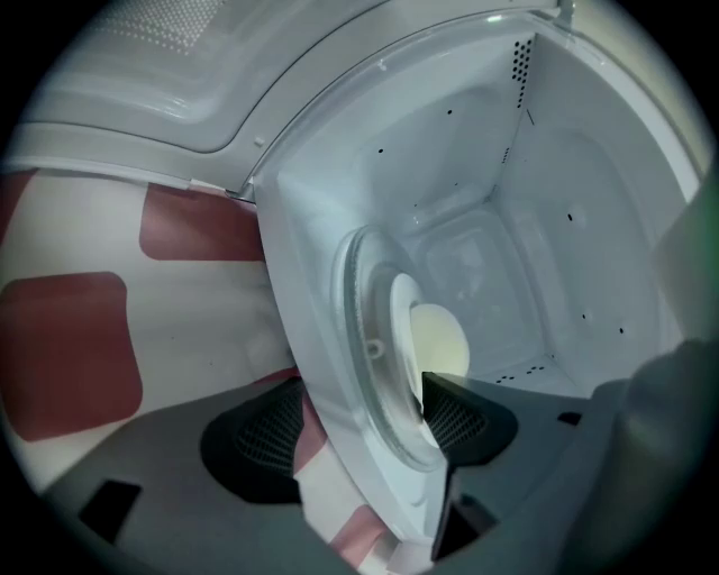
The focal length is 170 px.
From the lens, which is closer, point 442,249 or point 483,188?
point 483,188

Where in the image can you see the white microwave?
(562, 226)

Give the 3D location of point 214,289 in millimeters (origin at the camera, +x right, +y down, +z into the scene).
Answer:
(-85, -1, 80)

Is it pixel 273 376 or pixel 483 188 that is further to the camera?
pixel 483 188

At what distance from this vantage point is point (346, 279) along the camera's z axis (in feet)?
0.31

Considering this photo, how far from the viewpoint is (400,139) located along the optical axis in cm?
9.8

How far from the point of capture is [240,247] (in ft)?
0.33

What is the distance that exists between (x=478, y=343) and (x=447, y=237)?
0.19m

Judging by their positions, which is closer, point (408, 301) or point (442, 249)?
point (408, 301)

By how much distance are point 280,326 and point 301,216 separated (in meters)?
0.07

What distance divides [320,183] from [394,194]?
0.338ft

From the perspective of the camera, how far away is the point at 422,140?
0.10m

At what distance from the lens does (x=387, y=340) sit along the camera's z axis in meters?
0.10

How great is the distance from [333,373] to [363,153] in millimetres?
136

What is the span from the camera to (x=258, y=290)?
103 mm

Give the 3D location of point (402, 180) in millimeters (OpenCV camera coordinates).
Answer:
(42, -115, 155)

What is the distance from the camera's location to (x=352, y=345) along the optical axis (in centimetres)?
8.0

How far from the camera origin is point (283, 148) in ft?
0.24
